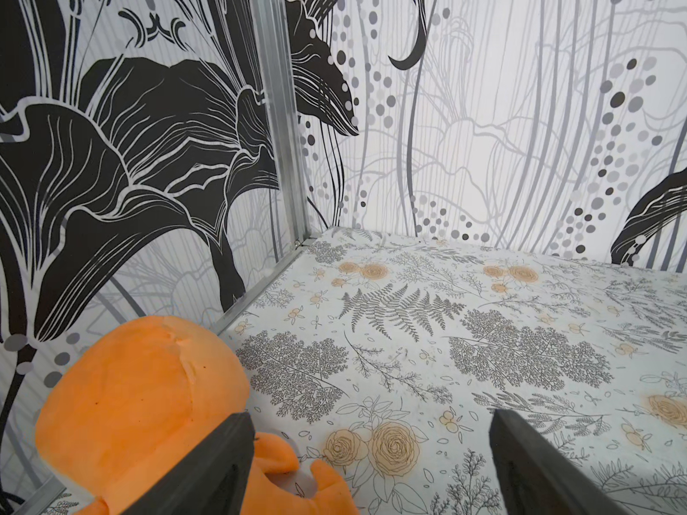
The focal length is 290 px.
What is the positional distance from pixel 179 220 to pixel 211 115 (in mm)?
133

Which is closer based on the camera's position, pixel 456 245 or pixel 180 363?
pixel 180 363

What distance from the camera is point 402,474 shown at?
0.215 metres

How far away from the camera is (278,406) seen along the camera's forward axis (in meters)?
0.269

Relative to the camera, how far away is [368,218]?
53.6 cm

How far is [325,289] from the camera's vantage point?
407 mm

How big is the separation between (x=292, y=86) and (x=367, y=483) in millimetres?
504

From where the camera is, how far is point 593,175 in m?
0.373

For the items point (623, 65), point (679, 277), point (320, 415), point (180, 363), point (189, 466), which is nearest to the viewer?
point (189, 466)

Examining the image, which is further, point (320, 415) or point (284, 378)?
point (284, 378)

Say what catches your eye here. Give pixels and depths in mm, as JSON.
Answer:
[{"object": "orange plush toy", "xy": [138, 402], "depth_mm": 183}]

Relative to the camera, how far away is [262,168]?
1.596 ft

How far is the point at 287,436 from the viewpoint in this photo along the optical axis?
0.246 m

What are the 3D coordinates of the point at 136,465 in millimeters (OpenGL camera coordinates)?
(-115, -109, -172)

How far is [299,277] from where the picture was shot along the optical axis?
431 mm

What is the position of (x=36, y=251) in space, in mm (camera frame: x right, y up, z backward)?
(-248, 5, -258)

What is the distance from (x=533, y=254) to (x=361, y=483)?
0.409 meters

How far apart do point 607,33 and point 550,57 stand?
0.057m
